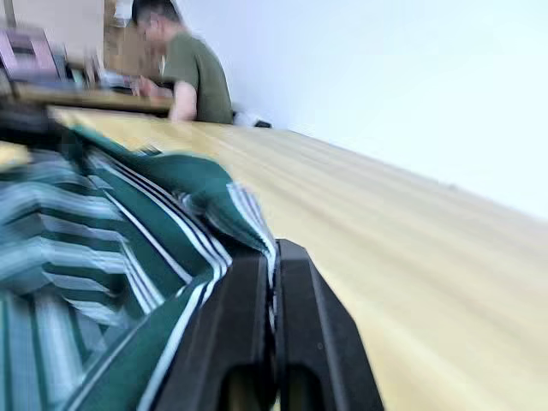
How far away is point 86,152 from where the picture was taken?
0.206 metres

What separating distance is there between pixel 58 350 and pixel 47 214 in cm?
9.5

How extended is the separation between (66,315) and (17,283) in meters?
0.040

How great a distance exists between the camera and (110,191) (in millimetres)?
187

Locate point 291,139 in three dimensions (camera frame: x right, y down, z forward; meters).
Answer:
(0.058, -0.282, 0.892)

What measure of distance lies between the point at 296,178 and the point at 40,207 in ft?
1.377

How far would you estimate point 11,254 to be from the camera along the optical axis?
17.6 centimetres

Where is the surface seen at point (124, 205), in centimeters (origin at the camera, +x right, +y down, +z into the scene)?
(-10.2, -1.1, 17.8)

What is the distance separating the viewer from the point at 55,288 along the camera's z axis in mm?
178

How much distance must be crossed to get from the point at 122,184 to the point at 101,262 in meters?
0.056

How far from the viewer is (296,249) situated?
0.272ft

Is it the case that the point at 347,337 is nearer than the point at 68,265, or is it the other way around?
the point at 347,337

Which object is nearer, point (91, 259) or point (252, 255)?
point (252, 255)

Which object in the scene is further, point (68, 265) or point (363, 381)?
point (68, 265)

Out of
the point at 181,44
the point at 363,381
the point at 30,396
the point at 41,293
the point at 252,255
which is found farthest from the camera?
the point at 181,44

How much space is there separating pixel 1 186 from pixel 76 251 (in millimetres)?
77

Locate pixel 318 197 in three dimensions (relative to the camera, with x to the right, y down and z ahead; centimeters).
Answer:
(7.9, -4.3, 47.2)

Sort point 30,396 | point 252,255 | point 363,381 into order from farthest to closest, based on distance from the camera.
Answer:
point 30,396 > point 252,255 > point 363,381

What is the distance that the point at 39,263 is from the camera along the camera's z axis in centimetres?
17.9

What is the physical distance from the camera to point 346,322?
0.209 ft

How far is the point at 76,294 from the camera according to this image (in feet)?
0.586

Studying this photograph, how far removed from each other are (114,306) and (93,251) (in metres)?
0.042

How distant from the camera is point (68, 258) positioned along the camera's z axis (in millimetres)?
182
